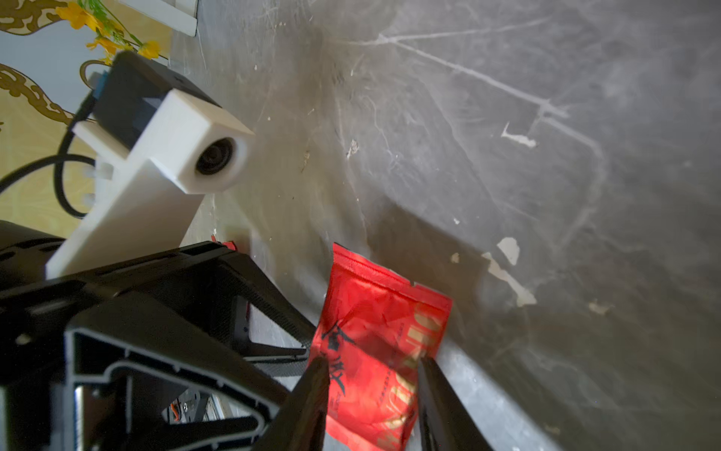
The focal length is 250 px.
Depth of the spot at column 355, row 49 from the viewer? I need it in centimetres. Roughly is fine. Format: JSON Answer: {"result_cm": 15}
Between the spot at column 453, row 176 and the spot at column 340, row 233, what's closest to the camera? Format: JSON Answer: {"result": "spot at column 453, row 176"}
Camera-to-spot at column 365, row 289 range? I need it in centimetres. Roughly is fine. Format: JSON Answer: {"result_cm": 11}
The spot at column 659, row 399: more than 4 centimetres from the lens or not? Format: JSON Answer: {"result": true}
